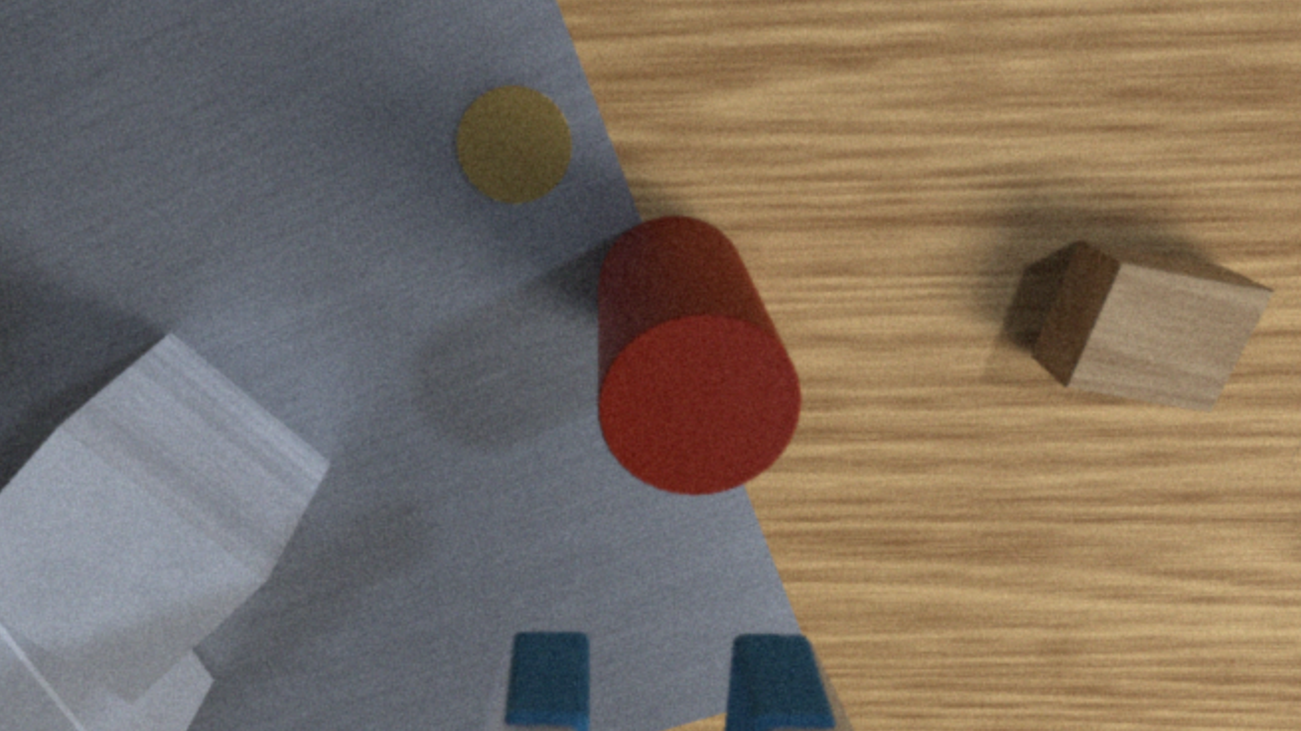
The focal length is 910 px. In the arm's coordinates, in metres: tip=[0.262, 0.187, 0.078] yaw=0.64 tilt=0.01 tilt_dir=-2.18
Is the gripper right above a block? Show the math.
Block: pixel (140, 521)
Going straight down, the gripper lands at: (633, 377)
Error right in the image ≈ -0.096 m
Error up in the image ≈ -0.011 m
Image right, in the arm's axes = (cos(yaw), sin(yaw)) = (cos(0.64), sin(0.64)) = (0.802, 0.597)
Image up, in the arm's axes = (-sin(yaw), cos(yaw)) = (-0.597, 0.802)
Move = error right · image right + error up · image up = -0.096 · (0.802, 0.597) + (-0.011) · (-0.597, 0.802) = (-0.070, -0.066) m
Target = tip + move = (0.262, 0.187) + (-0.070, -0.066) = (0.192, 0.121) m
Distance to move = √((-0.070)² + (-0.066)²) = 0.096 m
Lined up (within 0.02 m)? 0.096 ≥ 0.02, so no
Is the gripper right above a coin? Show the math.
Coin: pixel (515, 144)
Going straight down, the gripper lands at: (633, 377)
Error right in the image ≈ -0.026 m
Error up in the image ≈ 0.053 m
Image right, in the arm's axes = (cos(yaw), sin(yaw)) = (cos(0.64), sin(0.64)) = (0.802, 0.597)
Image up, in the arm's axes = (-sin(yaw), cos(yaw)) = (-0.597, 0.802)
Move = error right · image right + error up · image up = -0.026 · (0.802, 0.597) + 0.053 · (-0.597, 0.802) = (-0.052, 0.027) m
Target = tip + move = (0.262, 0.187) + (-0.052, 0.027) = (0.210, 0.214) m
Distance to move = √((-0.052)² + 0.027²) = 0.059 m
Lined up (within 0.02 m)? 0.059 ≥ 0.02, so no
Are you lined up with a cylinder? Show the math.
Cylinder: pixel (690, 362)
Going straight down, the gripper lands at: (633, 377)
Error right in the image ≈ 0.006 m
Error up in the image ≈ 0.029 m
Image right, in the arm's axes = (cos(yaw), sin(yaw)) = (cos(0.64), sin(0.64)) = (0.802, 0.597)
Image up, in the arm's axes = (-sin(yaw), cos(yaw)) = (-0.597, 0.802)
Move = error right · image right + error up · image up = 0.006 · (0.802, 0.597) + 0.029 · (-0.597, 0.802) = (-0.013, 0.027) m
Target = tip + move = (0.262, 0.187) + (-0.013, 0.027) = (0.249, 0.214) m
Distance to move = √((-0.013)² + 0.027²) = 0.030 m
Lined up (within 0.02 m)? 0.030 ≥ 0.02, so no
